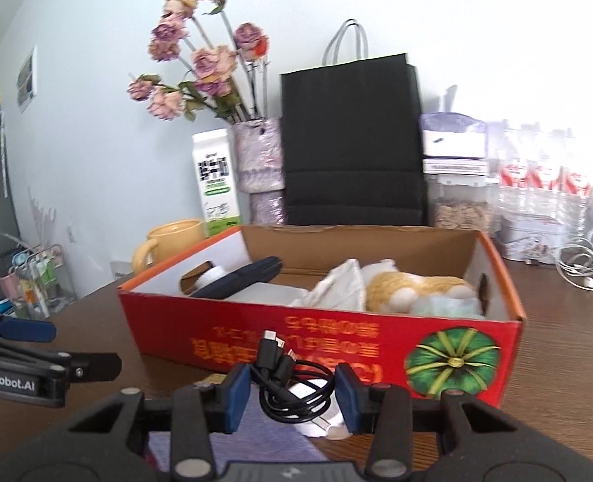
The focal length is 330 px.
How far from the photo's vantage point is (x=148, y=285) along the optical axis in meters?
0.317

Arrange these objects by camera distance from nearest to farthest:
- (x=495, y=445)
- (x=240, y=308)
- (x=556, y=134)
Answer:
(x=495, y=445) < (x=240, y=308) < (x=556, y=134)

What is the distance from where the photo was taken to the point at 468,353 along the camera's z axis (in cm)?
16.8

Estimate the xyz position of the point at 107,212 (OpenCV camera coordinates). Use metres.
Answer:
(-0.759, -0.140, 1.197)

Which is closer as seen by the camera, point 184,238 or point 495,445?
point 495,445

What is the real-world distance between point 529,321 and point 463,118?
0.310m

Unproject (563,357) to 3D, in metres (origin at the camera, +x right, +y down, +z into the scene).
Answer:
(0.241, 0.092, 0.214)

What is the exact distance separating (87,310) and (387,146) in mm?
540

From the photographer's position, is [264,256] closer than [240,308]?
No

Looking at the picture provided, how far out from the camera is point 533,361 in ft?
0.722

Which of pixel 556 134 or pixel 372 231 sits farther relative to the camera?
pixel 556 134

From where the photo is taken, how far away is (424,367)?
18.2cm

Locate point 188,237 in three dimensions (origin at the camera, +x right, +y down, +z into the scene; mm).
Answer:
(-164, -8, 490)

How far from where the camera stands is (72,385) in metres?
0.249

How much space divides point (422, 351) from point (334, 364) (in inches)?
2.36

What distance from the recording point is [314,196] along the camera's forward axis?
2.050ft

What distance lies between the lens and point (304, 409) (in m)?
0.122

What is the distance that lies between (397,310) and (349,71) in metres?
0.459

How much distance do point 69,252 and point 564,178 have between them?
2.007 m

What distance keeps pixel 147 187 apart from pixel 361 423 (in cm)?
109.8

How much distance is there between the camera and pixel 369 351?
19.4cm

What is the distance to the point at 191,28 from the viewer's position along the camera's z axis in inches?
29.22

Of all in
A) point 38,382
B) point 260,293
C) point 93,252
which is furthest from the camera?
point 93,252
